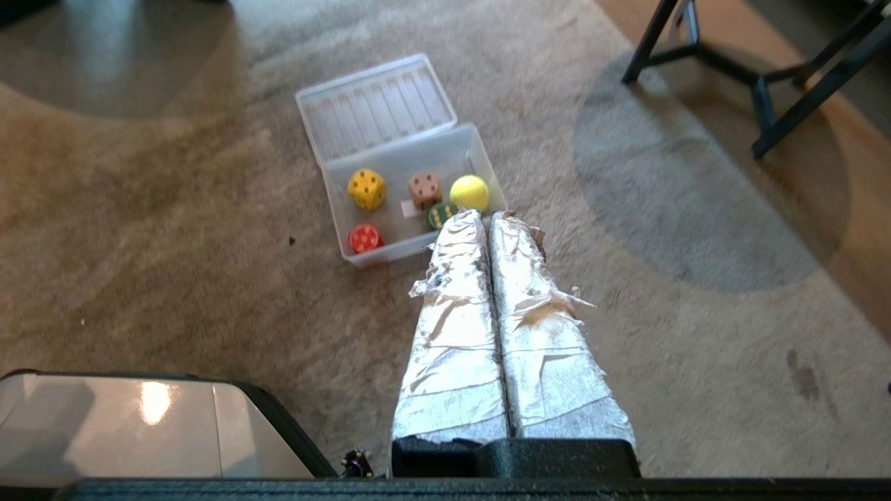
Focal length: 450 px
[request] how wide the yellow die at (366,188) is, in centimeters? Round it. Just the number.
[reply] 7
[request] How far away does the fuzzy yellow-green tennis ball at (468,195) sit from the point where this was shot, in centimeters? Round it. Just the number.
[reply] 74
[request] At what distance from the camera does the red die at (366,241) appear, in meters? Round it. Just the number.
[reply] 0.71
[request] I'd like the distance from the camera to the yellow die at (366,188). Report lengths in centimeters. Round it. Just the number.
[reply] 75
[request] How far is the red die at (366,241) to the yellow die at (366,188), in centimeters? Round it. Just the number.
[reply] 9
